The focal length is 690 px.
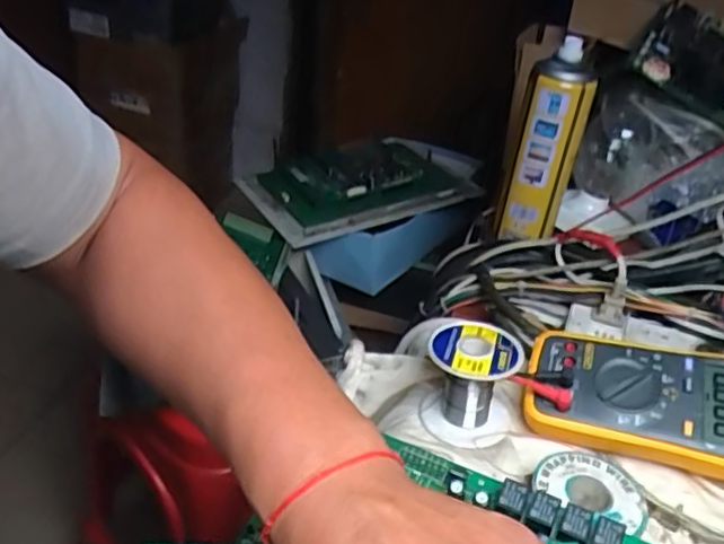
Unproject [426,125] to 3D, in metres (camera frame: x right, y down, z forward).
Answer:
(0.112, -0.252, 1.199)

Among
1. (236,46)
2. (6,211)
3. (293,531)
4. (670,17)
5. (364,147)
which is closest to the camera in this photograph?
(293,531)

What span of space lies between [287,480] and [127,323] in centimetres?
11.8

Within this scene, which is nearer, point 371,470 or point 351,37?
point 371,470

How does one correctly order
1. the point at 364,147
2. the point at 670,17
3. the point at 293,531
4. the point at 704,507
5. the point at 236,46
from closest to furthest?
the point at 293,531
the point at 704,507
the point at 670,17
the point at 364,147
the point at 236,46

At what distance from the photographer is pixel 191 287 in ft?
1.07

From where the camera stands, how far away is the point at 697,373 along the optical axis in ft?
1.59

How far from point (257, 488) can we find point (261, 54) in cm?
167.1

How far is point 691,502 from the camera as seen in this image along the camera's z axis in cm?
45.4

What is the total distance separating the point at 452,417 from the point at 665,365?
156 millimetres

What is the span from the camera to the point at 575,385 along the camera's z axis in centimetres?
48.8

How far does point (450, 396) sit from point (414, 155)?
23.93 inches

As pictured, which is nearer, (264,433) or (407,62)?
(264,433)

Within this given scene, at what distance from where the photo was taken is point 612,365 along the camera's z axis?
0.50 metres

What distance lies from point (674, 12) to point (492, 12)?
0.34 meters

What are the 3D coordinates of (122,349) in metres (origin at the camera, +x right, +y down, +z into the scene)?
(-0.117, 0.038, 0.338)

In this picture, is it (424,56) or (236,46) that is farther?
(236,46)

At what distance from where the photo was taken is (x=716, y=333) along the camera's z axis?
58.6 centimetres

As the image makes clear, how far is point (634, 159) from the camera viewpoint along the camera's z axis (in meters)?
0.77

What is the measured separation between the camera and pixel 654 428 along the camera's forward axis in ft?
1.52

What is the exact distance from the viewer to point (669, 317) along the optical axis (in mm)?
603

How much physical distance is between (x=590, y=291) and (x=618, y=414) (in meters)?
0.17

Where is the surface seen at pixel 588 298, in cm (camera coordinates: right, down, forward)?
(20.3, 2.4, 62.3)
